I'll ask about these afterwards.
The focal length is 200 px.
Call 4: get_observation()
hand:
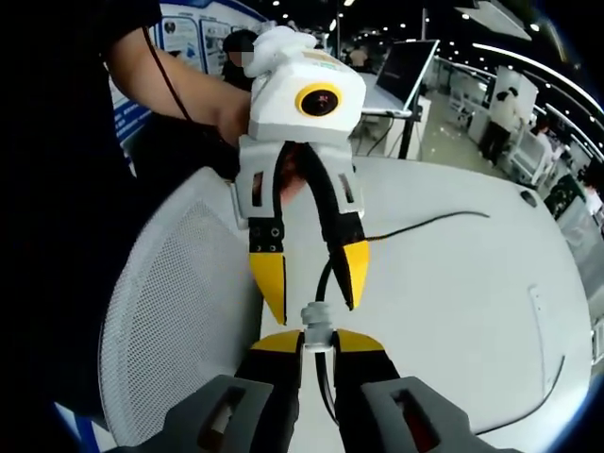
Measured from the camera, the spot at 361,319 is 10.1 inches away.
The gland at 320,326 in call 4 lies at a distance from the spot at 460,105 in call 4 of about 190.8 inches.
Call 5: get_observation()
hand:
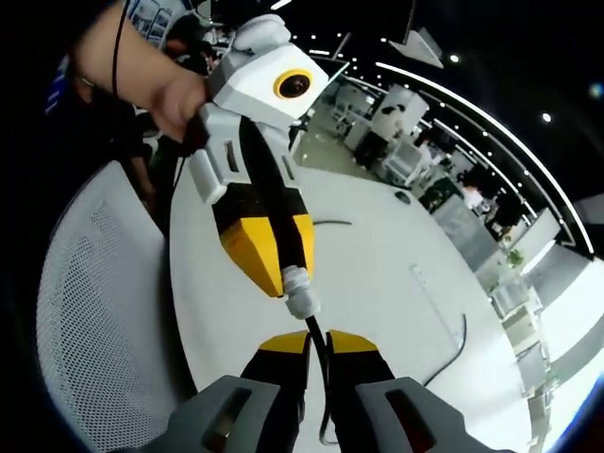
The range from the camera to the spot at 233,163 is 4.0 inches.
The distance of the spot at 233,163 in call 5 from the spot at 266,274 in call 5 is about 2.5 inches.
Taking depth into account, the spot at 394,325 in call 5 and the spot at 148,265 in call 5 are 18.0 inches apart.
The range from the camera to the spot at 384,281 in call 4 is 11.5 inches.
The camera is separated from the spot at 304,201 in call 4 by 16.1 inches.
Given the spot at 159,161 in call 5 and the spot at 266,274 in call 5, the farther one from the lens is the spot at 159,161 in call 5.
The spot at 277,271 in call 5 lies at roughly 4.3 inches from the camera.
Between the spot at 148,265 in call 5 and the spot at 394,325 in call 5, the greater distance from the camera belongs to the spot at 394,325 in call 5.
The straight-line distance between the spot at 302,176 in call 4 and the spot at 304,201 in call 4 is 9.2 inches.
